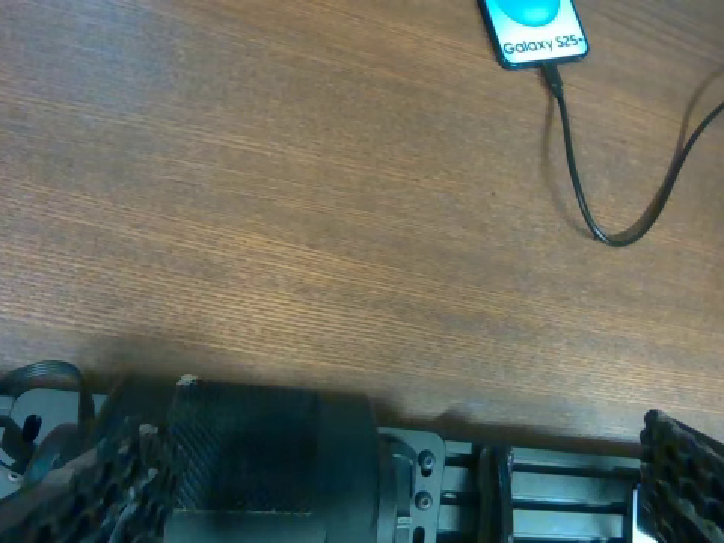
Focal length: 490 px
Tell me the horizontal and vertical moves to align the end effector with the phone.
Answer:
Right 8.9 cm and up 7.5 cm
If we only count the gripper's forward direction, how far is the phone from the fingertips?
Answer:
32.6 cm
